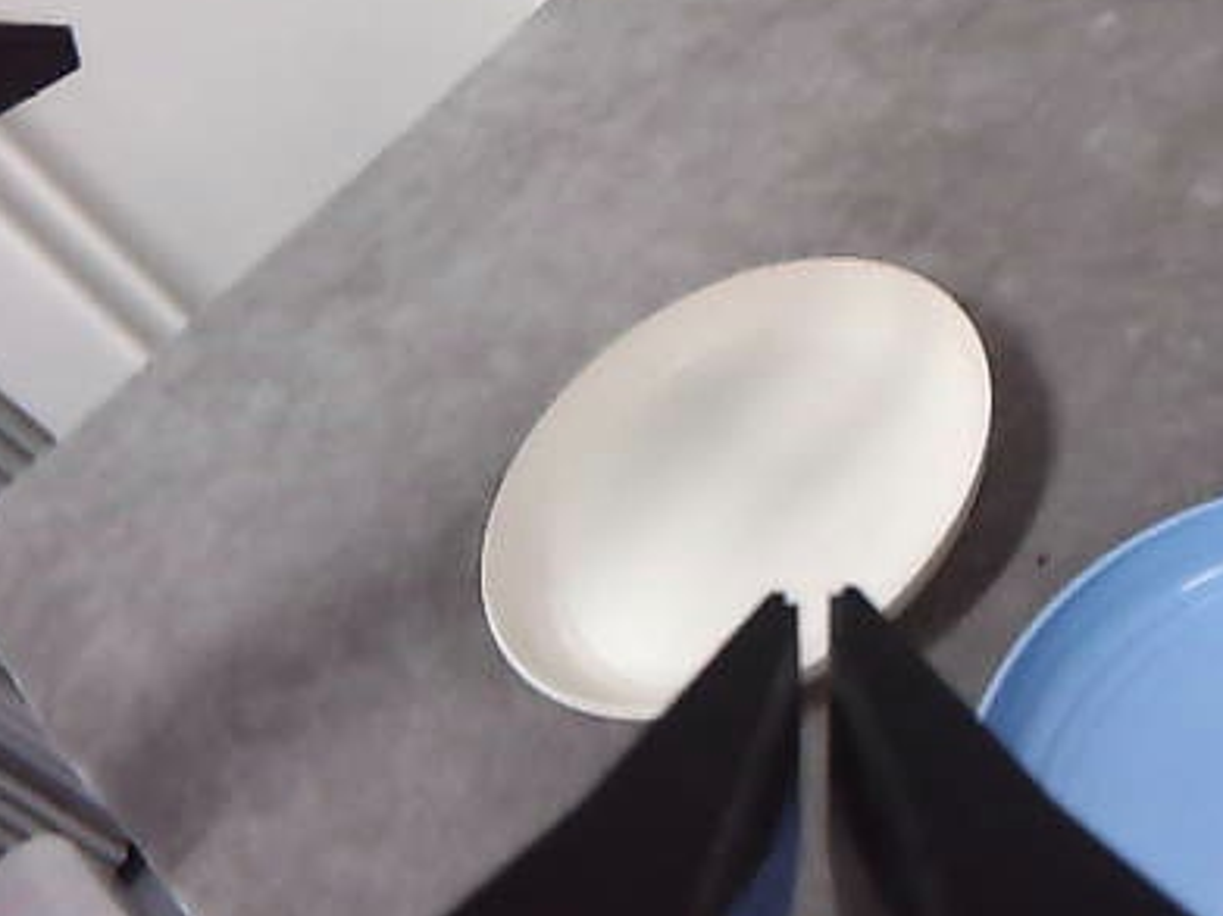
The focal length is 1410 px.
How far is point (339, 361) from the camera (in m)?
0.707
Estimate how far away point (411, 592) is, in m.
0.567
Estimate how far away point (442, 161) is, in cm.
81.1
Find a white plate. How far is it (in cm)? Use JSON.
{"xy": [777, 436], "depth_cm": 52.9}
